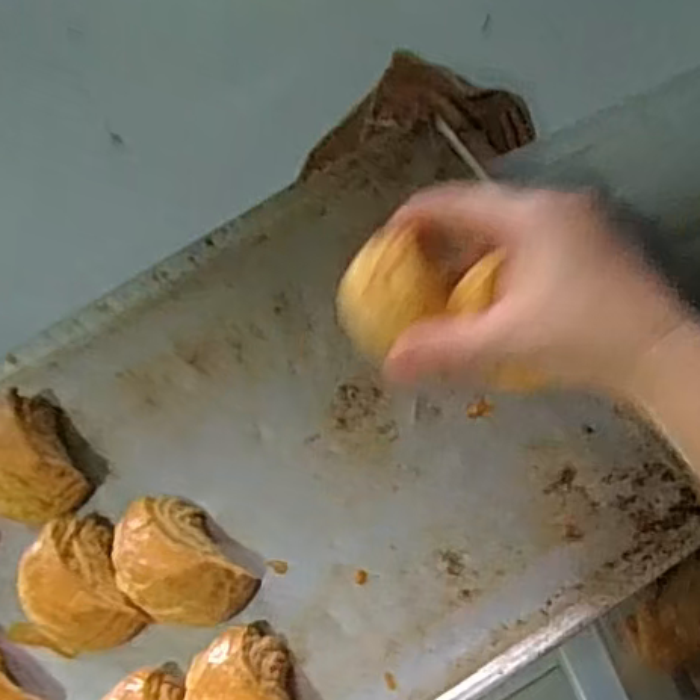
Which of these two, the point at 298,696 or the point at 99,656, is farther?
the point at 99,656

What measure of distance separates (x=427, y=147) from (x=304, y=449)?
0.692ft

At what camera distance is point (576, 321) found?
0.365 metres

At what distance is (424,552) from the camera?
18.80 inches

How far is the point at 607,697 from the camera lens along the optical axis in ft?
1.397

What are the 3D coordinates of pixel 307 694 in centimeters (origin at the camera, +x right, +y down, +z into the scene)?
(-2.4, 19.1, 45.8)

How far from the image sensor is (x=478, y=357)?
15.12 inches

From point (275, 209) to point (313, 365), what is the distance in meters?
0.108

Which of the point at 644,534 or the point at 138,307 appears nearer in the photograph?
the point at 644,534

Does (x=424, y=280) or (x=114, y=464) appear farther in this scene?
(x=114, y=464)

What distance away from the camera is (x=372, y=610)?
0.472 metres

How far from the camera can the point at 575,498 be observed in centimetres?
46.9

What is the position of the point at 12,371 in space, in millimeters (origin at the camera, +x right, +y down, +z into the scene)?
(-197, 19, 572)

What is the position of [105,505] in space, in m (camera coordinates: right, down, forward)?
(-0.140, 0.095, 0.533)

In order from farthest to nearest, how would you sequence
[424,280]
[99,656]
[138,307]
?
[138,307], [99,656], [424,280]

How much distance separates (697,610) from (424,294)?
423 mm

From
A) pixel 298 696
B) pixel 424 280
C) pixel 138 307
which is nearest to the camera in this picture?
pixel 424 280

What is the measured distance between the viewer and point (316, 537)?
0.495 m

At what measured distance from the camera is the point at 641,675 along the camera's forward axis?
0.667 m

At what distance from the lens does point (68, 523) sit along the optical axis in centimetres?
51.9

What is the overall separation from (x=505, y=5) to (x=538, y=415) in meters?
0.503

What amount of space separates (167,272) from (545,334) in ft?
0.960

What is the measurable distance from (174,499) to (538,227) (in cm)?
27.1
